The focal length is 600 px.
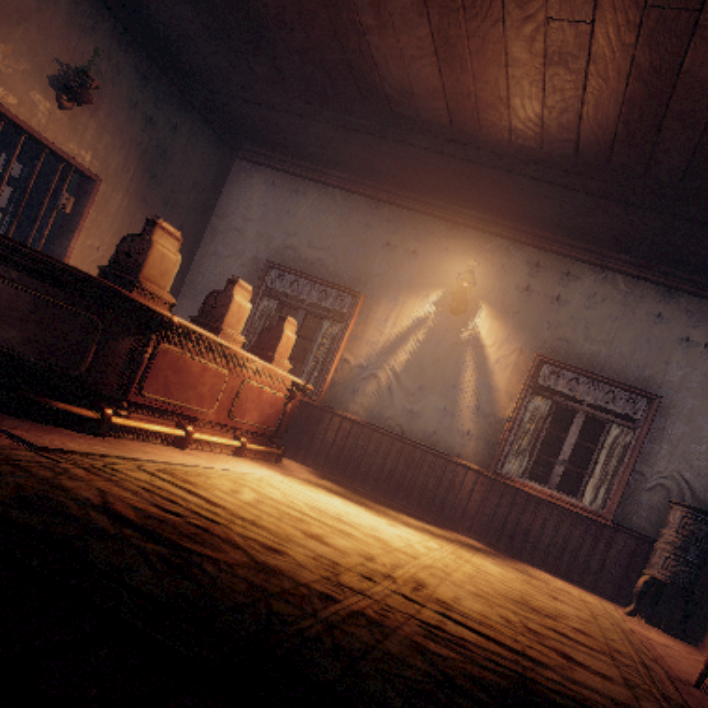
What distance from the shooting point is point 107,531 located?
7.02 feet

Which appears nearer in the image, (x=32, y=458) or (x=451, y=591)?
(x=32, y=458)

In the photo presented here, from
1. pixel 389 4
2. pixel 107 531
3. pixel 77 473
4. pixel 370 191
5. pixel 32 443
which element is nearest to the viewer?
pixel 107 531

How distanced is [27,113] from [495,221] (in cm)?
530

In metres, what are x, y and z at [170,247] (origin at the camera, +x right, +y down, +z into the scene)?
(-1.36, -0.76, 4.73)

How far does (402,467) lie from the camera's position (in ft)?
25.0

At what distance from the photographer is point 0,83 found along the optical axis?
20.1 ft

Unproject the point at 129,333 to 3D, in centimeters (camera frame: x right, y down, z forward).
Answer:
(-155, -11, 432)

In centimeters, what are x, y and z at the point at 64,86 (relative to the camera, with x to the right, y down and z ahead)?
(-291, -263, 670)

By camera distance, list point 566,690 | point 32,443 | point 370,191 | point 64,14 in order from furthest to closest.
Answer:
point 370,191 → point 64,14 → point 32,443 → point 566,690

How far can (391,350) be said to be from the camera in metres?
8.08

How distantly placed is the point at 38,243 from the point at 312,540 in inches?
209

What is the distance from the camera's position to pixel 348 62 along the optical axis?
6225 mm

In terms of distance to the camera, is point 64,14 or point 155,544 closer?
point 155,544

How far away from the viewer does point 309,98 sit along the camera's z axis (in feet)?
23.7

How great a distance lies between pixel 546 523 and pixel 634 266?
3338 millimetres

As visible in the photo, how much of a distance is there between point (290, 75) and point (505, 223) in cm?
309

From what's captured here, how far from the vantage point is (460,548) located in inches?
221

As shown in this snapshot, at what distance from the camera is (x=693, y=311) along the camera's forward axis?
23.3 feet

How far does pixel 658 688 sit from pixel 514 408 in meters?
4.48

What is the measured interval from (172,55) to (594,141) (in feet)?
16.4

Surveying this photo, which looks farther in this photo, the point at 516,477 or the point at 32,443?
the point at 516,477

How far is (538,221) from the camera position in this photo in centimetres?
757
